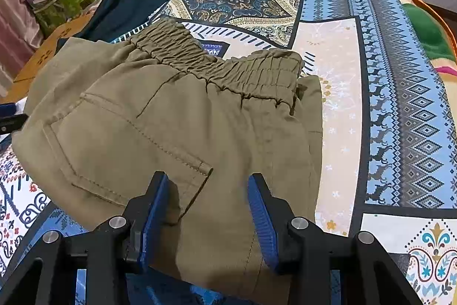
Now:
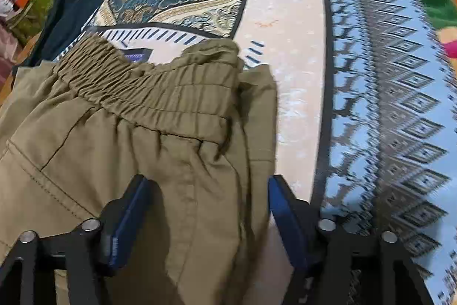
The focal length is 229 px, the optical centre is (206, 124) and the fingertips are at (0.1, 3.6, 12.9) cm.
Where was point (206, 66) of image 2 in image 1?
[280, 59]
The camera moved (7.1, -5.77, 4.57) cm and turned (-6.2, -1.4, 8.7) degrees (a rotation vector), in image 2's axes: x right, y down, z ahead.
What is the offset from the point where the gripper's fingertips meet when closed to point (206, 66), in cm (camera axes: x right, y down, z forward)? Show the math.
Match in image 1: (280, 59)
Lens distortion: too large to triangulate
Depth by eye ≈ 14.8 cm
Right of the camera = (x - centre x) · depth / focal length = (206 - 206) · 14.8 / 229 = 0.0 cm
Down from the camera = (y - centre y) · depth / focal length = (66 - 124) · 14.8 / 229 = -3.7 cm
From the fingertips = (right, down, depth) - fingertips = (0.0, -3.7, 14.8) - (0.1, 3.6, 12.9) = (-0.1, -7.3, 1.9) cm
Would the fingertips close on that exact spot? no
